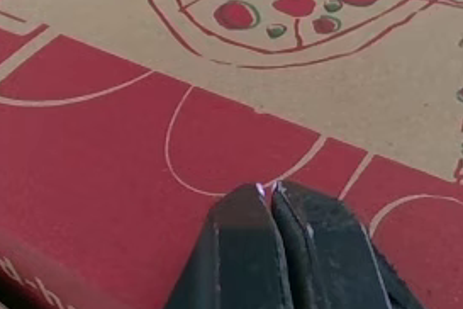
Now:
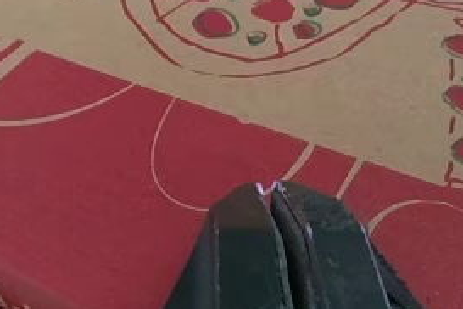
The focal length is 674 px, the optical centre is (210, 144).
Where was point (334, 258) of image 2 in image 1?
on the gripper
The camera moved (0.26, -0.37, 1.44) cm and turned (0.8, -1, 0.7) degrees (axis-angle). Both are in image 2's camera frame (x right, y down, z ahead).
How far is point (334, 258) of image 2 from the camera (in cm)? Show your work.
In image 1: it moves with the camera, so can't triangulate
Depth ≈ 7.4 cm
